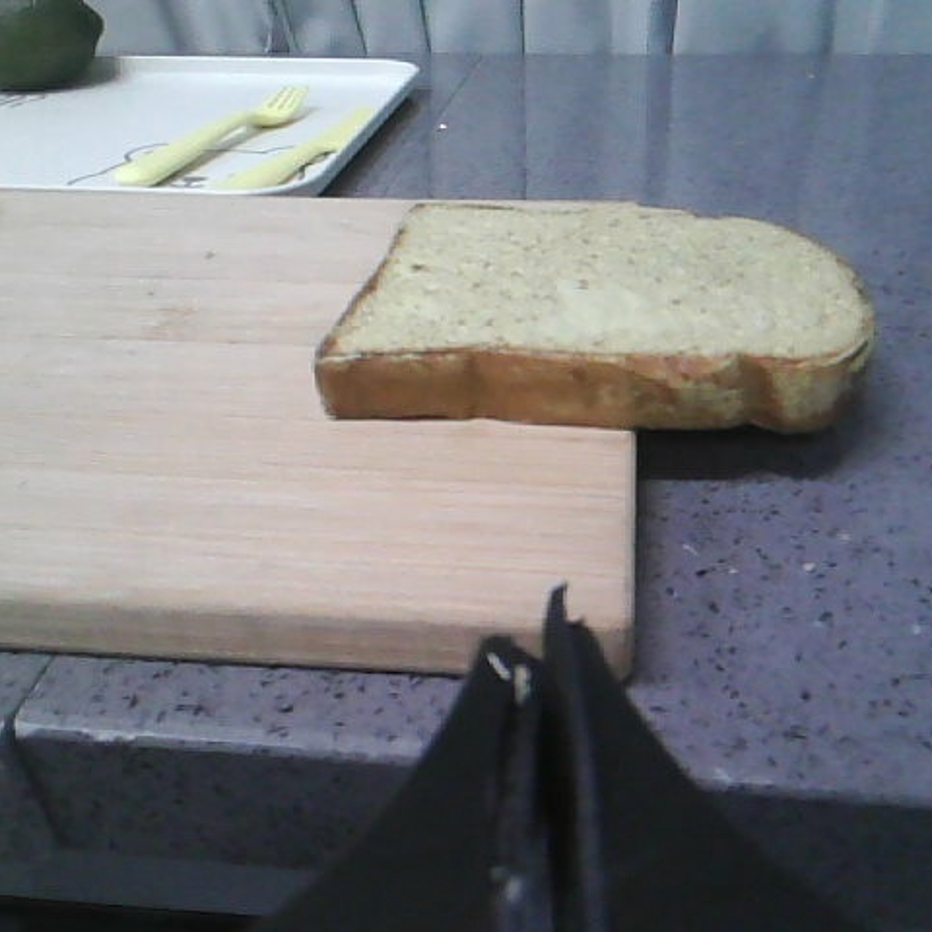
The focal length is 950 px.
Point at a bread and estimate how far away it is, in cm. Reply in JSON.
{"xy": [597, 315], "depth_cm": 25.6}
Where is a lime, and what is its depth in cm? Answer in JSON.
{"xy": [14, 43], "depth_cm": 58.2}
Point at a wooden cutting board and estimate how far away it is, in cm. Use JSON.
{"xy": [134, 484], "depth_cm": 22.4}
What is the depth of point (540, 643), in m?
0.183
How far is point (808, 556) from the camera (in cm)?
22.3
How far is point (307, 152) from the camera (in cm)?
47.9
